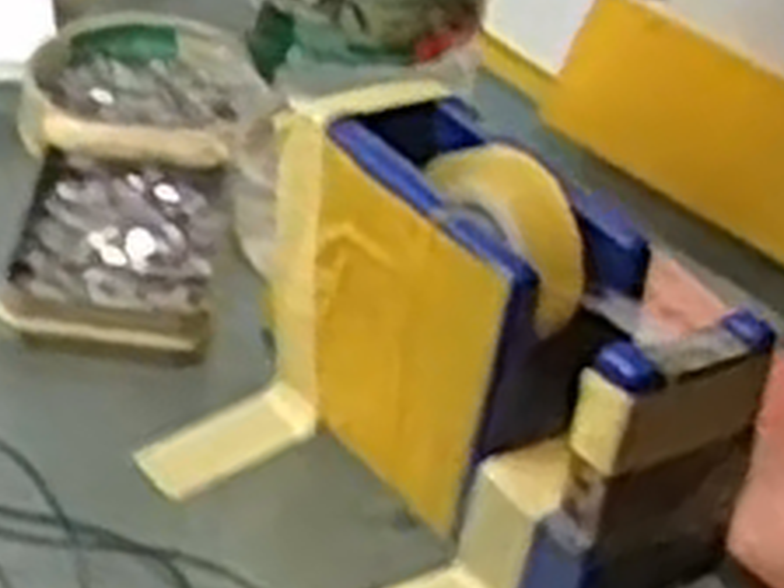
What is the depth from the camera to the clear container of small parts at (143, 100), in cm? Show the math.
Edge pixels: (20, 80), (270, 101)
True size across the view ≈ 8.2 cm
Apparent size = √((270 - 20)² + (101 - 80)²) = 251 px
Focal length ≈ 1990 px
Distance = focal length × true size / apparent size = 1990 × 8.2 / 251 = 65.0 cm
